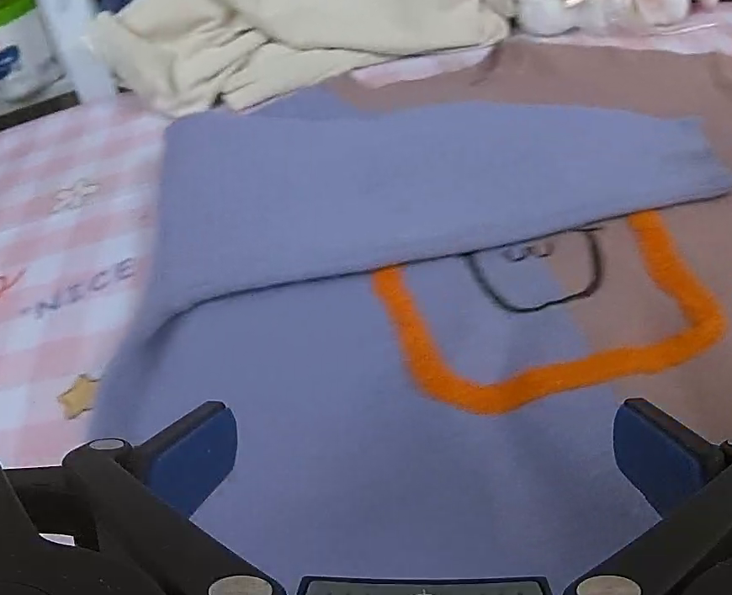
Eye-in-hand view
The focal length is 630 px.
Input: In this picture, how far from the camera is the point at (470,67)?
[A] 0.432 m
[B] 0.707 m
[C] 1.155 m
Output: A
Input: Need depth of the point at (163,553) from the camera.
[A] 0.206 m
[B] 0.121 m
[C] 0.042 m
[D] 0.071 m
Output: D
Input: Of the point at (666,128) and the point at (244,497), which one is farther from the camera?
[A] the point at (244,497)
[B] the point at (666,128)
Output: B
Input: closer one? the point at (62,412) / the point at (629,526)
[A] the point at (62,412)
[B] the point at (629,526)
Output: B
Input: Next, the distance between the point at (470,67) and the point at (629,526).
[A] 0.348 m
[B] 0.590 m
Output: A
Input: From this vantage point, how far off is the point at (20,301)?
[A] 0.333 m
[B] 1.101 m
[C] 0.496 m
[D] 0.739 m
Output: A
